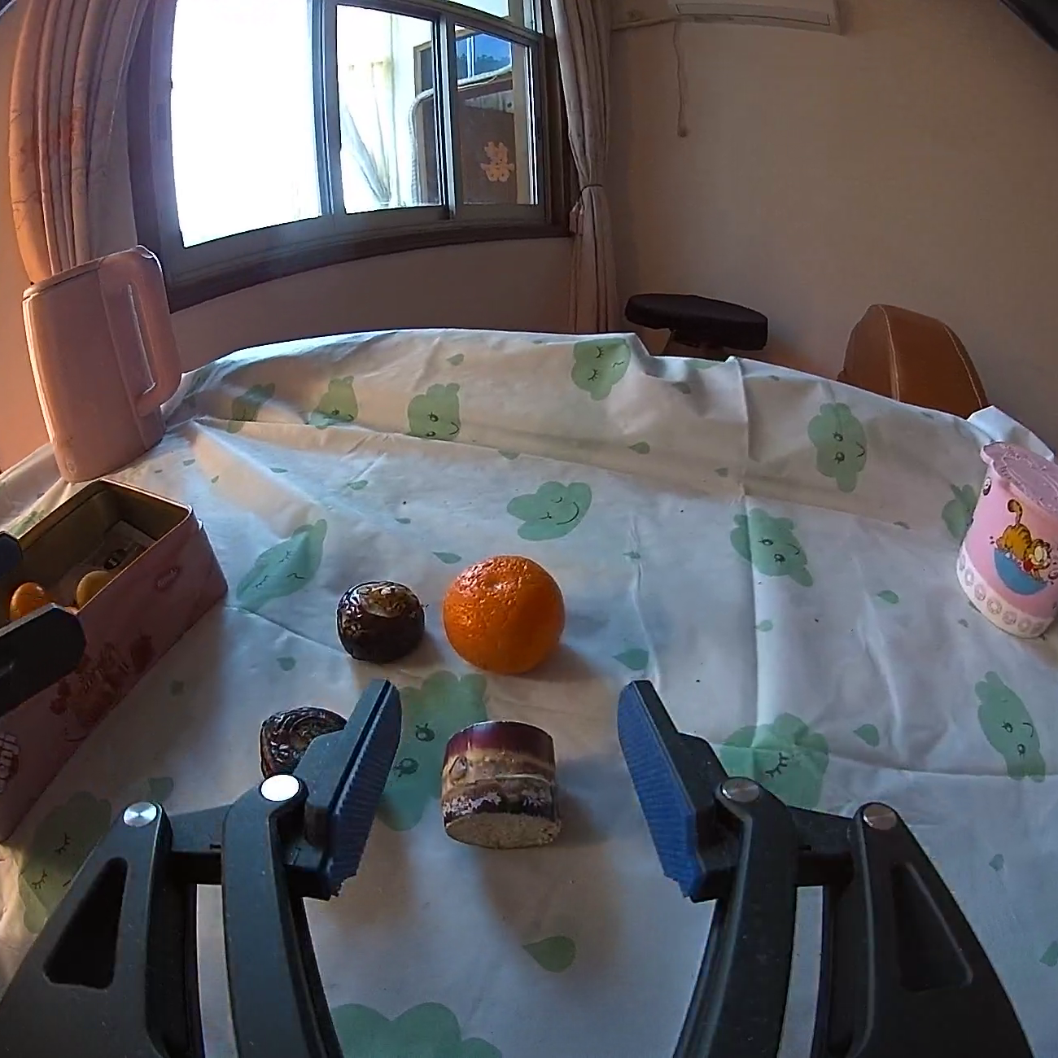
Does dragging the pink jug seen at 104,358 rightward take it away from the middle of the image?
no

Which would survive longer if the image were gradually cropped from the right: the orange seen at 502,611 or the pink jug?
the pink jug

When the cloth seen at 746,538 is dragged toward the photo's centre, which side of it trails, right or left?
right

